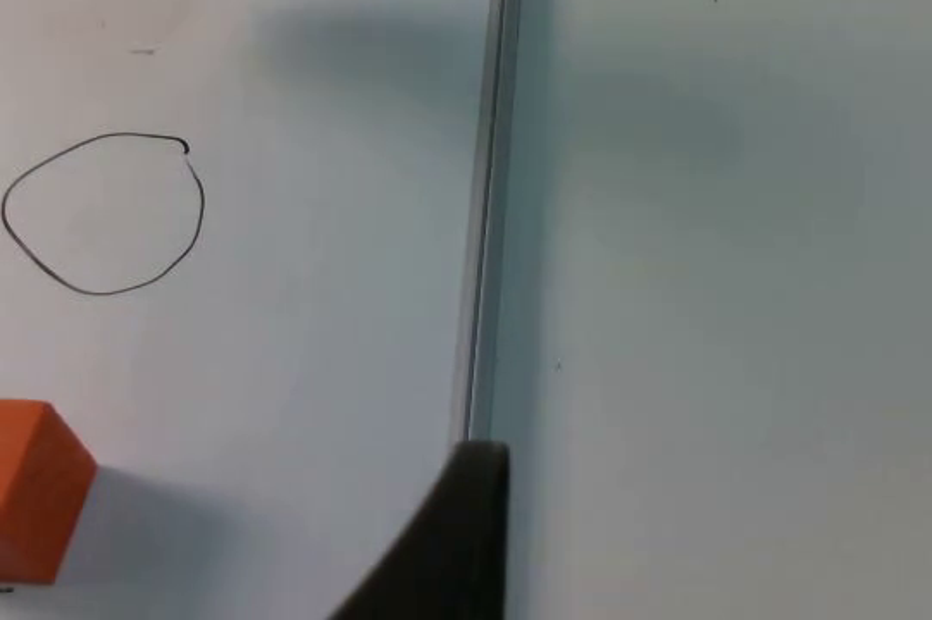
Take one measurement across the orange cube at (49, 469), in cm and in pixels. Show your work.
Real size ≈ 6.7 cm
Edges: (49, 405), (49, 582)
Apparent size = 582 - 405 = 177 px
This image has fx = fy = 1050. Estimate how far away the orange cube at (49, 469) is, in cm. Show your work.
Depth = focal length × real size / apparent size = 1050 × 6.7 / 177 = 39.7 cm
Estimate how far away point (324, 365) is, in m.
0.442
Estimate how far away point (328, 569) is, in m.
0.386
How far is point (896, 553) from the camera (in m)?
0.382
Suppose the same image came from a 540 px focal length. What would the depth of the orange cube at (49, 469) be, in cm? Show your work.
Depth = focal length × real size / apparent size = 540 × 6.7 / 177 = 20.4 cm
